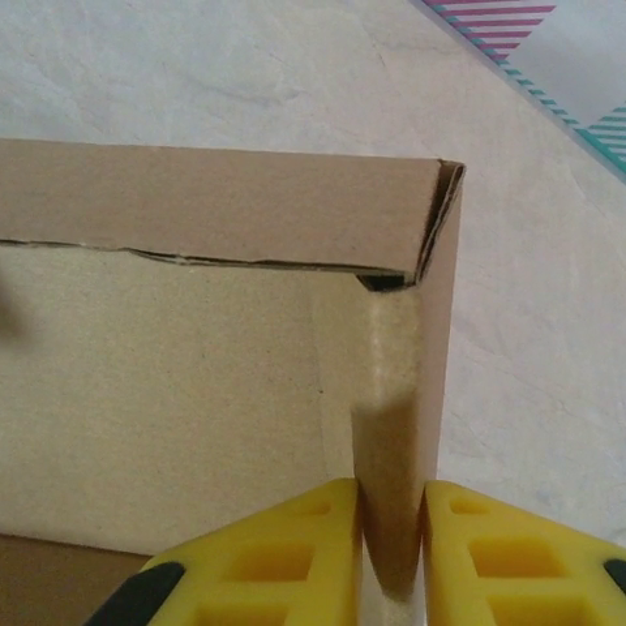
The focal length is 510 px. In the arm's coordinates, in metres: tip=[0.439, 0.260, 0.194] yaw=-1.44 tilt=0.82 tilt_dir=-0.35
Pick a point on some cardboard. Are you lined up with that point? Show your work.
Cardboard: pixel (163, 394)
Going straight down, the gripper lands at: (390, 508)
Offset right in the image ≈ -0.037 m
Offset up in the image ≈ 0.026 m
Image right, in the arm's axes = (cos(yaw), sin(yaw)) = (cos(-1.44), sin(-1.44)) = (0.130, -0.991)
Image up, in the arm's axes = (-sin(yaw), cos(yaw)) = (0.991, 0.130)
Move = offset right · image right + offset up · image up = -0.037 · (0.130, -0.991) + 0.026 · (0.991, 0.130) = (0.021, 0.040) m
New position = tip + move = (0.439, 0.260) + (0.021, 0.040) = (0.460, 0.300) m
Distance to move = √(0.021² + 0.040²) = 0.045 m
Lined up (within 0.02 m)? 0.045 ≥ 0.02, so no
